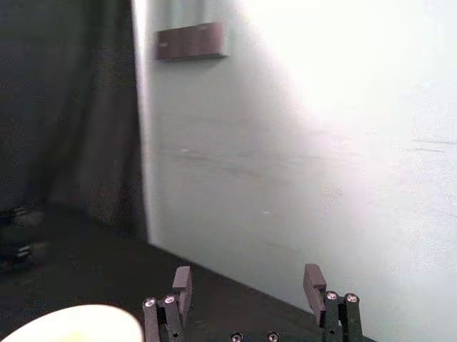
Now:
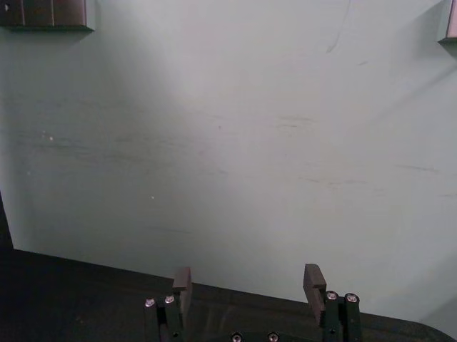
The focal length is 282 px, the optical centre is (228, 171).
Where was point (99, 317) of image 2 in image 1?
[215, 321]
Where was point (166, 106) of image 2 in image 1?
[287, 125]
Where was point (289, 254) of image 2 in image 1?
[417, 300]
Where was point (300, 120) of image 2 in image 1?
[444, 145]
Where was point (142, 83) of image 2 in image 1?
[266, 103]
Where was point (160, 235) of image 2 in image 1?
[270, 250]
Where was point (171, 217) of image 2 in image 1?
[283, 234]
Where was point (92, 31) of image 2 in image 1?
[227, 57]
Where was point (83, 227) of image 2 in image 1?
[202, 230]
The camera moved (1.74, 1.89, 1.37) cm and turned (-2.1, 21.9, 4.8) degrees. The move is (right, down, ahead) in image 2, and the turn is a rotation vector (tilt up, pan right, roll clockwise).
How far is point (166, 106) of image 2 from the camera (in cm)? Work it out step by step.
Same point in image 1: (287, 125)
Lens distortion: small
With the camera's turn undone = (287, 125) rotated by (2.1, -21.9, -4.8) degrees = (173, 114)
Parallax in y = 114 - 106 = 8 px, too small to triangulate
Depth by eye ≈ 71.9 cm
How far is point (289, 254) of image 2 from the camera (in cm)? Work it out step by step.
Same point in image 1: (417, 300)
Lens distortion: small
With the camera's turn undone = (417, 300) rotated by (2.1, -21.9, -4.8) degrees = (294, 259)
Parallax in x = 294 - 289 = 5 px, too small to triangulate
Depth by eye ≈ 73.1 cm
